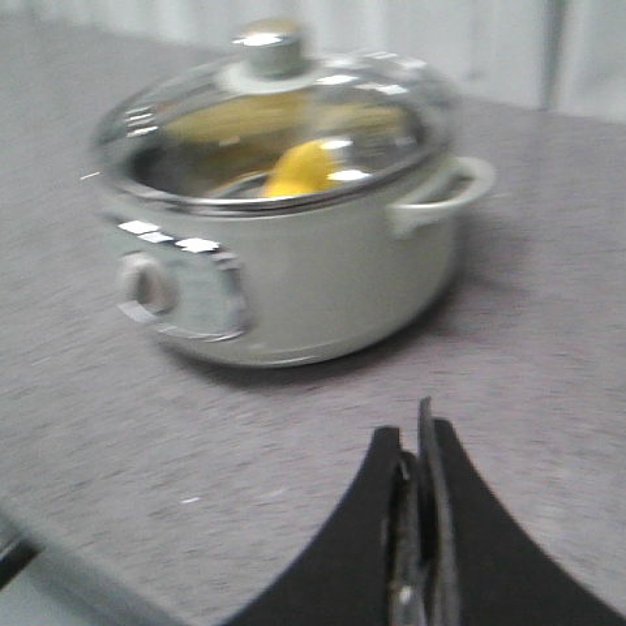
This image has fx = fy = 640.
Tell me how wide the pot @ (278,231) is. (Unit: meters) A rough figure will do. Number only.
0.25
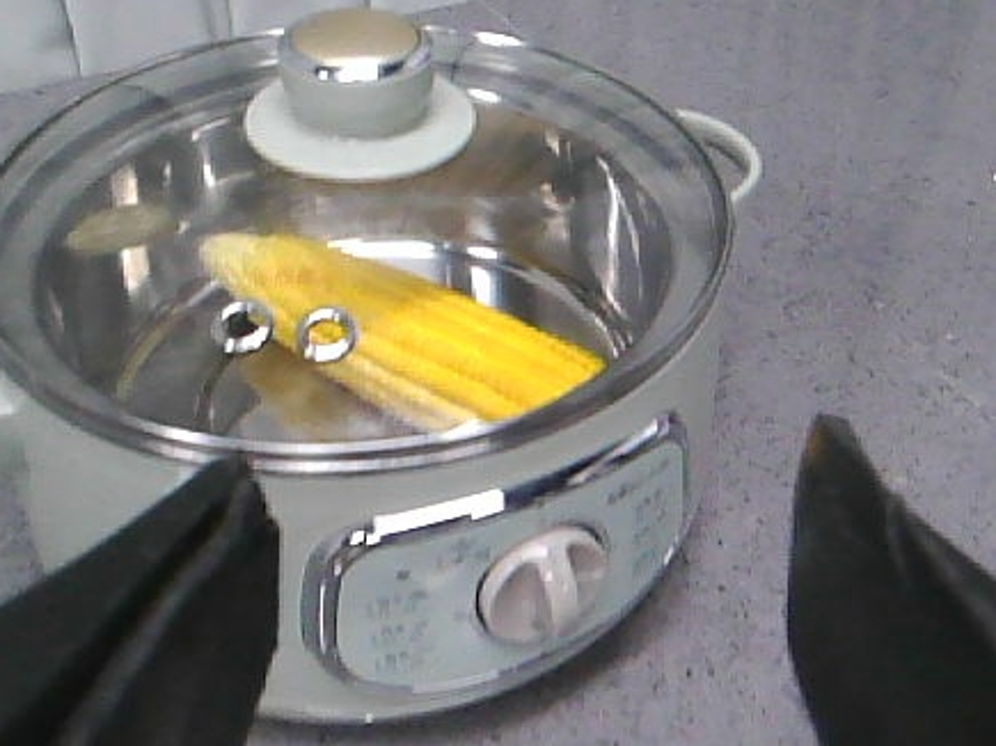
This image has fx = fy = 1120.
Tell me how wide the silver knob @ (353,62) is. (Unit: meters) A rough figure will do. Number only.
0.04
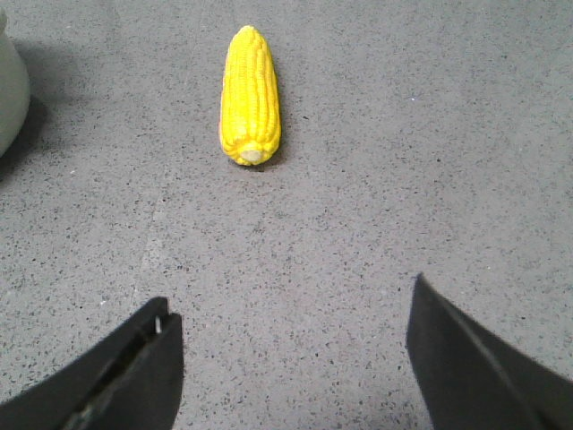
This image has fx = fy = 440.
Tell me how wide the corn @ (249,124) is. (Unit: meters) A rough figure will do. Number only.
0.05
